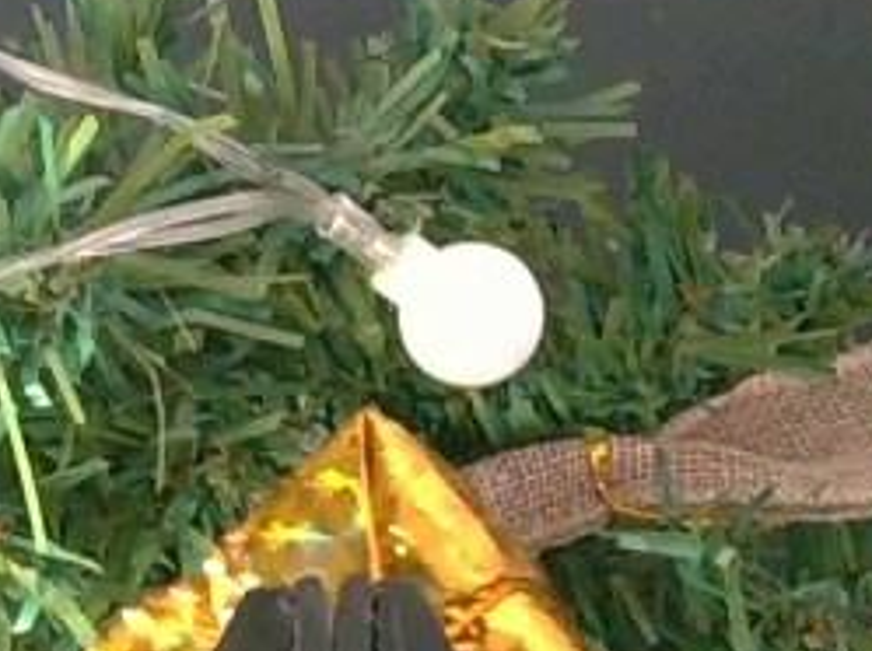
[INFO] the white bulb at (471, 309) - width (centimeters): 1.4
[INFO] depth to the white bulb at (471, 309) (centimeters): 14.3
